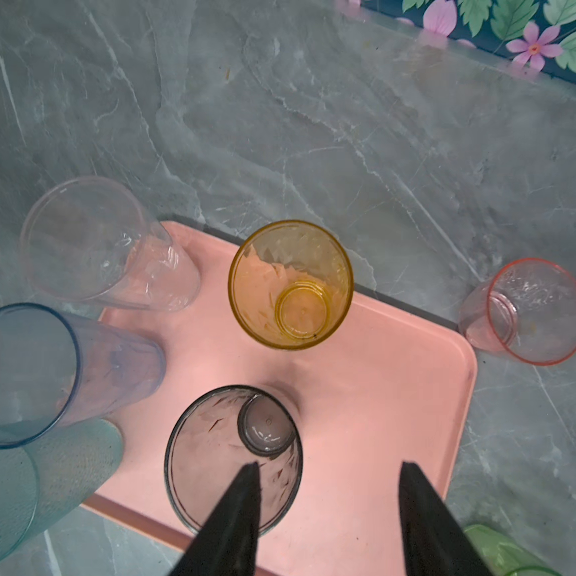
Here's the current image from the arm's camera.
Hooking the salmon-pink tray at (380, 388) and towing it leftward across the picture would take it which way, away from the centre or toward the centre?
toward the centre

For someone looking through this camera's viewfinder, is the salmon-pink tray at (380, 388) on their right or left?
right

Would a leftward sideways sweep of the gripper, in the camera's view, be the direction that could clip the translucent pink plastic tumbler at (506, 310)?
no

